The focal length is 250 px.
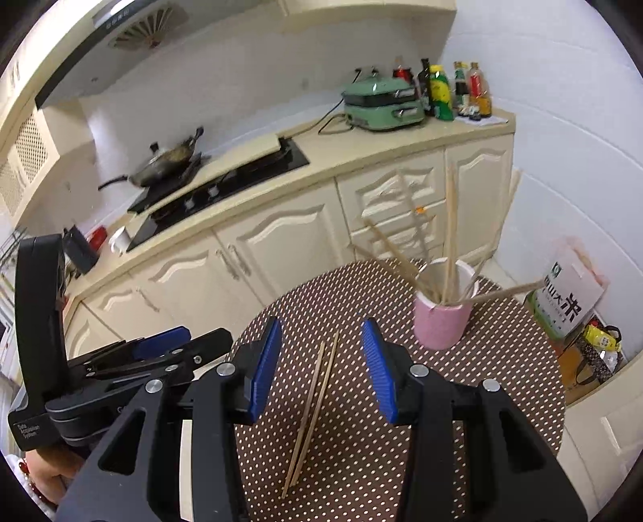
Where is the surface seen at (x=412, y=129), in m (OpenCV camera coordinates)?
(0.330, -0.481, 0.762)

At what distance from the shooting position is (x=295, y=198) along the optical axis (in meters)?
0.71

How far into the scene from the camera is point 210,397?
6.2cm

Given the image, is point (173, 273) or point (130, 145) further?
point (130, 145)

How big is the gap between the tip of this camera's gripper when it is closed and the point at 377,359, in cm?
4.3

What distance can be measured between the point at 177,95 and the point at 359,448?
4.478 feet

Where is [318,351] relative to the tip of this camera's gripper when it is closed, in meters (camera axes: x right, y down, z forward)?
(-0.005, 0.104, 0.242)

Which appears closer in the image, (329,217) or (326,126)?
(329,217)

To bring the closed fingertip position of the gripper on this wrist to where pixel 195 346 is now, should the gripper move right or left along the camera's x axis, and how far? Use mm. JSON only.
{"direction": "left", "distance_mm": 80}

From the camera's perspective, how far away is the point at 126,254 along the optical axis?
725 millimetres

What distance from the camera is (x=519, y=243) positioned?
92.5 cm

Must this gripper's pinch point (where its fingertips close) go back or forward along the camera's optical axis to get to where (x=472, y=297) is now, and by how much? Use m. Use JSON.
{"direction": "forward", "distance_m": 0.114}

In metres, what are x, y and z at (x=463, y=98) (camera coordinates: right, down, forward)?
(0.576, -0.659, 0.717)

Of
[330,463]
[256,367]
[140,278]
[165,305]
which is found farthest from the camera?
[165,305]

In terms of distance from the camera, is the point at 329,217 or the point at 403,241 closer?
the point at 329,217

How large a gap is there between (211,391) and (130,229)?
1.19 meters

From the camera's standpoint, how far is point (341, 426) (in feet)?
0.90

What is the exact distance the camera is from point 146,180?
0.73 m

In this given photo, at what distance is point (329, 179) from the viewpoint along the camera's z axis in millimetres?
693

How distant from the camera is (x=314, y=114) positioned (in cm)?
104.3

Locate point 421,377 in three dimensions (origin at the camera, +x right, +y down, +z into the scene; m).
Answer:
(0.035, 0.040, 0.074)

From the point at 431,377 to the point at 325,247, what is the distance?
30.74 inches

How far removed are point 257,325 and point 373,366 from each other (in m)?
0.38

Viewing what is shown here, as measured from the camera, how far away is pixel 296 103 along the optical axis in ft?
3.26

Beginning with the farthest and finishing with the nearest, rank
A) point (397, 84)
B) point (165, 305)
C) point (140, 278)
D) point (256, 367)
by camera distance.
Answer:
point (165, 305)
point (140, 278)
point (397, 84)
point (256, 367)

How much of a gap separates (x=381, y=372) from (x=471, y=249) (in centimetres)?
122.2
